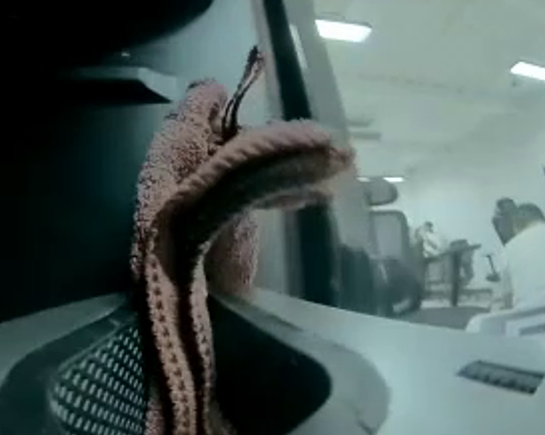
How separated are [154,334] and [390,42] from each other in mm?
3478

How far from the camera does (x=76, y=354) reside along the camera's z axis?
64mm

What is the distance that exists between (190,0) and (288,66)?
8.0 cm

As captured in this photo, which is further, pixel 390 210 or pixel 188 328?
pixel 390 210

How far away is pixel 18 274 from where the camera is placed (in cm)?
11.0

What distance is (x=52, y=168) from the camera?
114 millimetres

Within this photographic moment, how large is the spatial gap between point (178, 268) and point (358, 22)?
255.7 centimetres

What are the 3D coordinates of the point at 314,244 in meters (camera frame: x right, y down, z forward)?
(0.021, 0.014, 0.163)

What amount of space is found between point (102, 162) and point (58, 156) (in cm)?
2.2

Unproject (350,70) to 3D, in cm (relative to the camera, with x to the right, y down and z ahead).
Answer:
(94.6, -158.6, 318.8)

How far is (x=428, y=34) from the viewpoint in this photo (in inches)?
107.95

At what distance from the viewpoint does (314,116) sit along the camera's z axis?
0.597 ft

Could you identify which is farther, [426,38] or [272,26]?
[426,38]

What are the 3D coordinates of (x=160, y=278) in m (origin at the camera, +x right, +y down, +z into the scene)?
(-0.035, 0.021, 0.096)

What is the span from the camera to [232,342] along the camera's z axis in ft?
0.32

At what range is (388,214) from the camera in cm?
189.5

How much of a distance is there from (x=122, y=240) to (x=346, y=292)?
114 millimetres

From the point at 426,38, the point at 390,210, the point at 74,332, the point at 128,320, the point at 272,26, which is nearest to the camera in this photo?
the point at 74,332

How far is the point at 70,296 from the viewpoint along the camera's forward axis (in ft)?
0.39

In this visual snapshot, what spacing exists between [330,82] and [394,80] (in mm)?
3931

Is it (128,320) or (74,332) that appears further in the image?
(128,320)

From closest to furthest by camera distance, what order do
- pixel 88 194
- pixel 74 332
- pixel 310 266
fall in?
pixel 74 332, pixel 88 194, pixel 310 266

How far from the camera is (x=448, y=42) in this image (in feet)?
9.52
